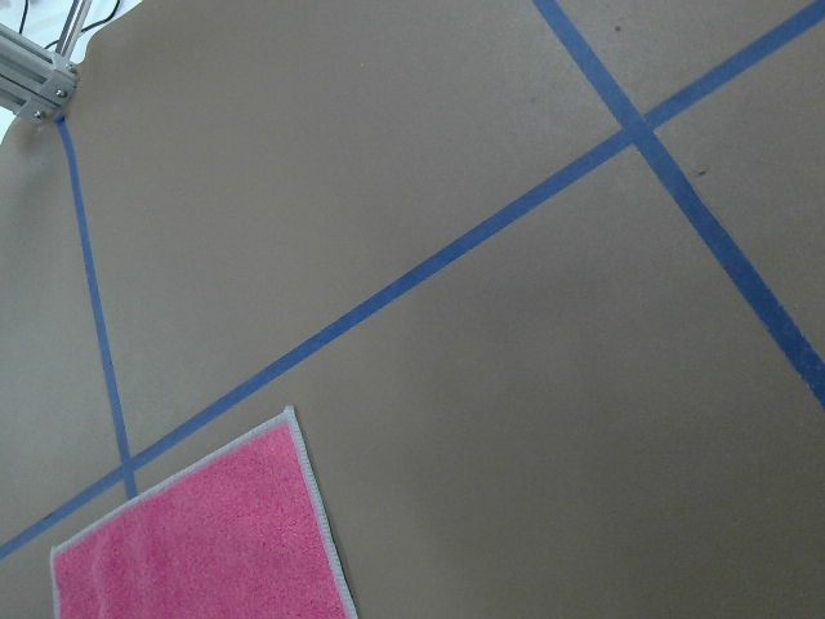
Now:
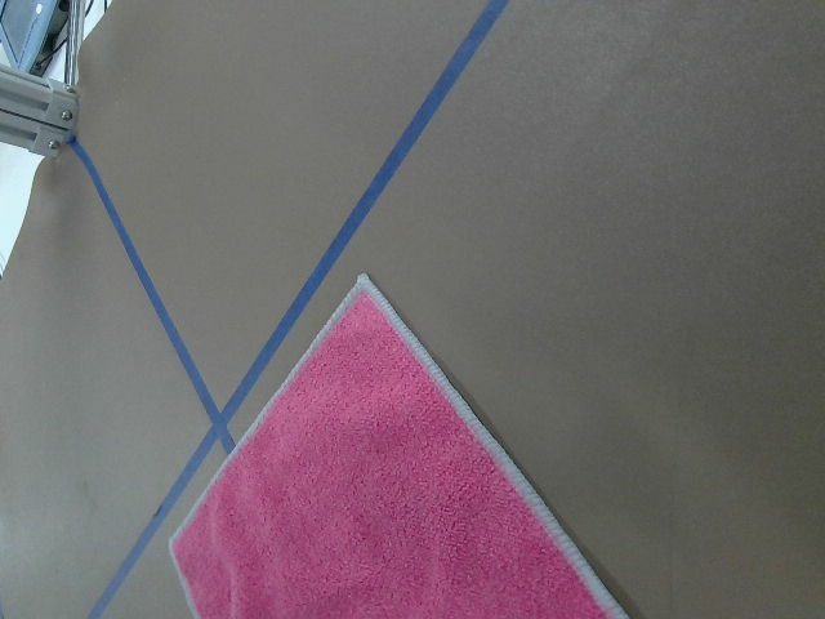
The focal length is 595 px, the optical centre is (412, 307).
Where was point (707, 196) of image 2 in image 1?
[674, 388]
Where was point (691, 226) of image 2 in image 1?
[655, 411]
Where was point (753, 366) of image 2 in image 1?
[683, 557]
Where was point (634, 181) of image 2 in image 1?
[613, 352]
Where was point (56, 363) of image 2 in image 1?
out of view
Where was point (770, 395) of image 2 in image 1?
[693, 587]
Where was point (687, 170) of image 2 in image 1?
[662, 359]
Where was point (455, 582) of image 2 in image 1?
out of view
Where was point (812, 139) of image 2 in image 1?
[776, 368]
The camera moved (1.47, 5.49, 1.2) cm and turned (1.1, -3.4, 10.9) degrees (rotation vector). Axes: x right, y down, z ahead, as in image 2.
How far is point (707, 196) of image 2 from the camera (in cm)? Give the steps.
Match in image 1: (674, 388)
Lens distortion: small
Corrected for the turn = (674, 388) rotated by (-1.1, 3.4, -10.9) degrees = (730, 346)
Parallax in y = 346 − 196 = 150 px
Pixels from centre = 346 − 307 = 39 px
Depth = (focal length × move down − pixels from centre × move ahead) ÷ parallax = (595 × 5.49 − 39 × 1.2) ÷ 150 = (3266.55 − 46.8) ÷ 150 = 3219.75 ÷ 150 = 21.5 cm
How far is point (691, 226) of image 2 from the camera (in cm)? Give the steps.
Match in image 1: (655, 411)
Lens distortion: small
Corrected for the turn = (655, 411) rotated by (-1.1, 3.4, -10.9) degrees = (715, 373)
Parallax in y = 373 − 226 = 147 px
Pixels from centre = 373 − 307 = 66 px
Depth = (focal length × move down − pixels from centre × move ahead) ÷ parallax = (595 × 5.49 − 66 × 1.2) ÷ 147 = (3266.55 − 79.2) ÷ 147 = 3187.35 ÷ 147 = 21.7 cm
